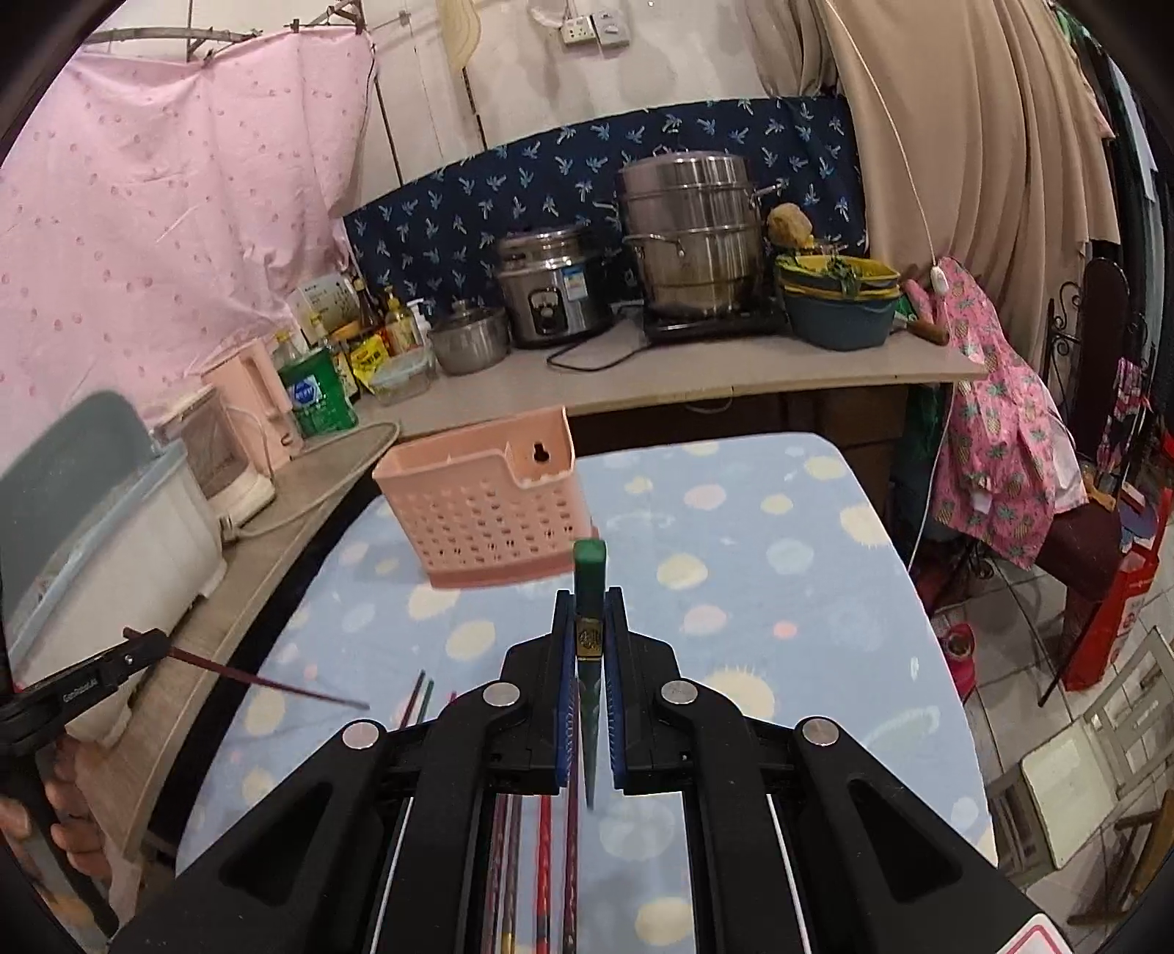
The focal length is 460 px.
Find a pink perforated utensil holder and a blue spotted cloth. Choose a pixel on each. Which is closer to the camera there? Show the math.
Pink perforated utensil holder: at (486, 501), depth ≈ 39.6 cm
Blue spotted cloth: at (425, 240), depth ≈ 108.6 cm
Depths: 39.6 < 108.6
Answer: pink perforated utensil holder
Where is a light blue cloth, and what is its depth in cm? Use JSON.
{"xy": [752, 555], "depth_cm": 40.1}
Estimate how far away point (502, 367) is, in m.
0.937
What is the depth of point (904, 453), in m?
0.801
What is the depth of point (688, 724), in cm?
6.4
